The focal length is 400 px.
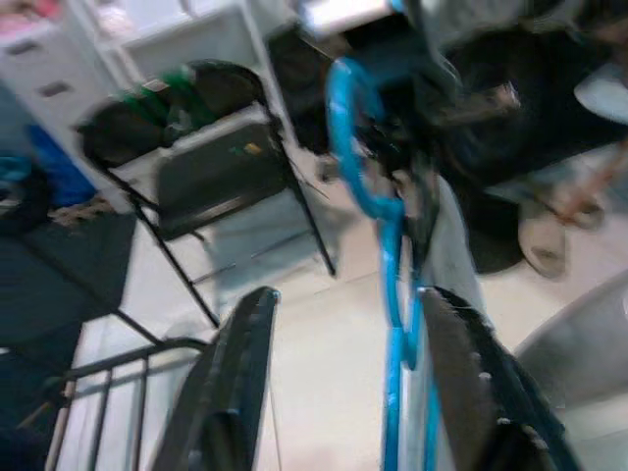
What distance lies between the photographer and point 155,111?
0.851 m

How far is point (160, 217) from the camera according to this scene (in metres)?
1.027

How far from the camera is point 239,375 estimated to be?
75 mm

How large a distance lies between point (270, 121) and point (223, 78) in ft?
0.464

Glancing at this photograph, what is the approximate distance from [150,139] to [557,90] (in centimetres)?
90.1

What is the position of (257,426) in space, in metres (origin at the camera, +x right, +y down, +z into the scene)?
(-0.012, 0.040, 0.084)

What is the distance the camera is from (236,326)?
8.8 cm

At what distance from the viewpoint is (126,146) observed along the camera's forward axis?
35.32 inches

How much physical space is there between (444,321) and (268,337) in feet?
0.138

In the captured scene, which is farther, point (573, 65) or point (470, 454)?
point (573, 65)

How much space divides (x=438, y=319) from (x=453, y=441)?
0.091 ft

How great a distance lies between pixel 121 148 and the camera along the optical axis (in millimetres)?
898

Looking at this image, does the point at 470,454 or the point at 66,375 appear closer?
the point at 470,454

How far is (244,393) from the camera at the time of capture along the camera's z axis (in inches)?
2.88

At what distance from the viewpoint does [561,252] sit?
1.089m

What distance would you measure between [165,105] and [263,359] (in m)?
0.875

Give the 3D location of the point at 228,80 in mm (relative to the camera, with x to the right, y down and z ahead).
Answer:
(-190, -328, 858)

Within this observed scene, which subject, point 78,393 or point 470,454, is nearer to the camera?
point 470,454

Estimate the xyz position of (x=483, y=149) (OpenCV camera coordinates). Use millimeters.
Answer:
(374, -189, 898)

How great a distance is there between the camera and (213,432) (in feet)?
0.219
